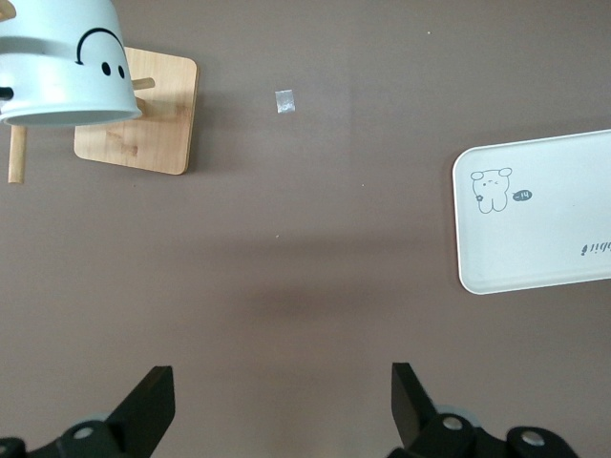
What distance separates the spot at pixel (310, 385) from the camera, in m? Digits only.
0.593
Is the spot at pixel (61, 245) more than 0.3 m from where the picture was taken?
Yes
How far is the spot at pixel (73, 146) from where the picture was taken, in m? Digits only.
0.533
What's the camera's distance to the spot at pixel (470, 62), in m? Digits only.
0.507
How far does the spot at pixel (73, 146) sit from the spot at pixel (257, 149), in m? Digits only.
0.267
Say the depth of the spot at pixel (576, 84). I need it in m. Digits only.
0.510
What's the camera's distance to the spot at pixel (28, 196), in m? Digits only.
0.546
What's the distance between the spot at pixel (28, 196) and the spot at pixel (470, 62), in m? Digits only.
0.667
